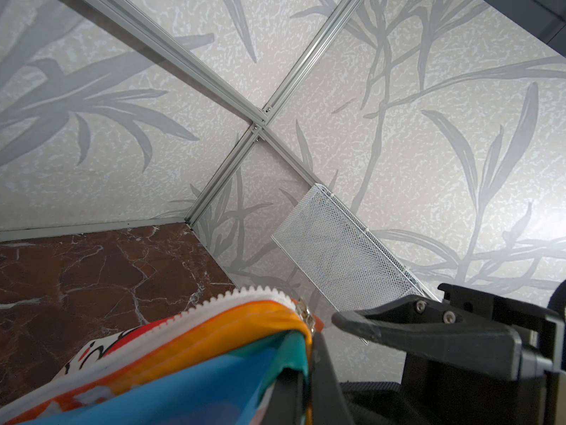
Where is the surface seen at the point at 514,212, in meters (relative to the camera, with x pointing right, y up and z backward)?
(0.557, 0.000, -0.530)

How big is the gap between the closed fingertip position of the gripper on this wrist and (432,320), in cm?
9.2

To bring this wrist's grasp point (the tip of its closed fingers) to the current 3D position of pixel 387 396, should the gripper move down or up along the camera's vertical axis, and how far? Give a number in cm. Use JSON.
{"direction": "down", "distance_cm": 5.1}

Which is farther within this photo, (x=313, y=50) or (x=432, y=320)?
(x=313, y=50)

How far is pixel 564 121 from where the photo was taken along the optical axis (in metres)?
0.490

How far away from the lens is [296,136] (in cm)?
71.2

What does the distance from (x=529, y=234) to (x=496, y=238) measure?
0.067 meters

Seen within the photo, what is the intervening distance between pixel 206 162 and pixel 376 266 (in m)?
0.547

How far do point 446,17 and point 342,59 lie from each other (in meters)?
0.267

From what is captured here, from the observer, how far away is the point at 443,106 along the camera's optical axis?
57.6cm

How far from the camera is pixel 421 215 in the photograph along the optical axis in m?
0.602

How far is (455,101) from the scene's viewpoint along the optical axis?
565mm

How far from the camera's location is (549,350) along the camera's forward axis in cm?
10.6

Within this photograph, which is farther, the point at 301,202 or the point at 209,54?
the point at 301,202

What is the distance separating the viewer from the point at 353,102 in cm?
65.1

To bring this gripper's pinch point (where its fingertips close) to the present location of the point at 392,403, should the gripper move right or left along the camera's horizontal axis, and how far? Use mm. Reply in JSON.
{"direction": "right", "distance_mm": 58}

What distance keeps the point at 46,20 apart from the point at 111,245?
370mm

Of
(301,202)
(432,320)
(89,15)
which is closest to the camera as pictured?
(432,320)

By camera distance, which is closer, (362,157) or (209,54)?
(209,54)

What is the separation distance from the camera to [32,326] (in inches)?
14.12

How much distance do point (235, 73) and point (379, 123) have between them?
0.385 metres

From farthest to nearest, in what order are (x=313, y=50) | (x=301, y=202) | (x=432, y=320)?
(x=313, y=50) → (x=301, y=202) → (x=432, y=320)

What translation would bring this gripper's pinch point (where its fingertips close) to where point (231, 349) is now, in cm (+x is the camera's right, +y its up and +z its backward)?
(-2.6, 0.1, -0.1)

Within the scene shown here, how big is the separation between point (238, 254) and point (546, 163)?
841mm

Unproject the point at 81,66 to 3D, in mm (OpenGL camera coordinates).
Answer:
(-283, 193, -360)

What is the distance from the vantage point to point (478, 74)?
546 millimetres

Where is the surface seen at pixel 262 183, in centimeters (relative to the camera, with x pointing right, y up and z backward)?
(-6.2, 8.4, -75.6)
